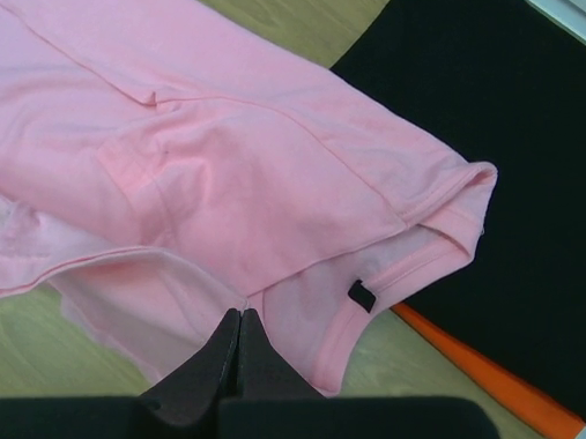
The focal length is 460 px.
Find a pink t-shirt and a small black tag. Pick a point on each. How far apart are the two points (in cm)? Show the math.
Pink t-shirt: pixel (96, 135), depth ≈ 34.6 cm
Small black tag: pixel (361, 295), depth ≈ 30.3 cm
Offset in the image plane ≈ 22.5 cm
Depth offset = 34.6 − 30.3 = 4.3 cm
Total distance = √(offset in the image plane² + depth offset²) = √(22.5² + 4.3²) = 22.9 cm
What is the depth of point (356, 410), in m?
0.034
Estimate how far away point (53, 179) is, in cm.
34.6
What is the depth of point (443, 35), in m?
0.319
